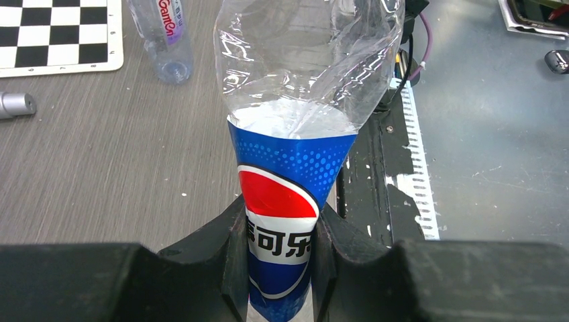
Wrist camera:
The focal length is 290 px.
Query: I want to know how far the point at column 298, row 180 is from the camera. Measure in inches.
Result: 3.7
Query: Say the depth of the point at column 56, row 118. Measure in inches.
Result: 14.1
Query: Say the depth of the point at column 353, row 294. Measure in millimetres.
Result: 55
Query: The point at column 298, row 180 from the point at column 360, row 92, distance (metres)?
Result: 0.035
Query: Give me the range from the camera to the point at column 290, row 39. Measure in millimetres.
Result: 93
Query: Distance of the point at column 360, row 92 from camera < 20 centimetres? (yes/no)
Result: yes
